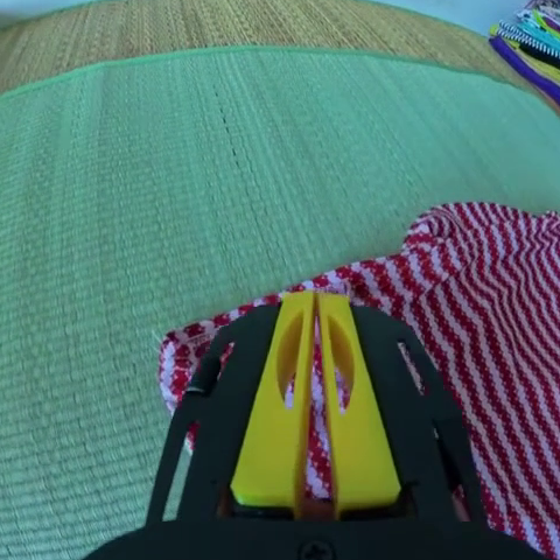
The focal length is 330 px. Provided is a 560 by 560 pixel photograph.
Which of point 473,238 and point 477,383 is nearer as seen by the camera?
point 477,383

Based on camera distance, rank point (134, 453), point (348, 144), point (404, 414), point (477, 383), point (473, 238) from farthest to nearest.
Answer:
point (348, 144)
point (473, 238)
point (477, 383)
point (134, 453)
point (404, 414)

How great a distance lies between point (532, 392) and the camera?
0.232 meters

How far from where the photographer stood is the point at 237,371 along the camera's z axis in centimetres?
8.8

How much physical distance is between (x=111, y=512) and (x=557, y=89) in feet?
3.681

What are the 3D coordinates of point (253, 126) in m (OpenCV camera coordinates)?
(-0.031, -0.165, 0.335)

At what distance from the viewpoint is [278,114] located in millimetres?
350

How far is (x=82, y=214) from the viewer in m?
0.264

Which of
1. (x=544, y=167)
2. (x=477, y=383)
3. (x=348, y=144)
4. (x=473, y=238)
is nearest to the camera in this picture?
(x=477, y=383)

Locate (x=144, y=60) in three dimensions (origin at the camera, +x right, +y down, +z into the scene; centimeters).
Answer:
(-18.9, -29.7, 37.4)

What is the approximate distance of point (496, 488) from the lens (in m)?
0.189

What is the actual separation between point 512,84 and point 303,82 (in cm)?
59.1

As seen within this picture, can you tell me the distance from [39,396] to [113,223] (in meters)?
0.151

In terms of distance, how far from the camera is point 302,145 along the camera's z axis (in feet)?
1.092

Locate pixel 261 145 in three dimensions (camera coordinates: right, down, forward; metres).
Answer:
(-0.021, -0.138, 0.324)

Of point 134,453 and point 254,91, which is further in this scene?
point 254,91

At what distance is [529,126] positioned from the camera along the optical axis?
1.599ft

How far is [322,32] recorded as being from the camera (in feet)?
1.572

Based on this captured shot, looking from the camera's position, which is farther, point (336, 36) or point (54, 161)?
point (336, 36)

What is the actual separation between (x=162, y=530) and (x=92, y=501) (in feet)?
0.641

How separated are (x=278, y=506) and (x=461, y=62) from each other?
2.692ft

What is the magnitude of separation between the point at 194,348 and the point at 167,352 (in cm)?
1.8

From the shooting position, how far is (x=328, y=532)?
0.046m
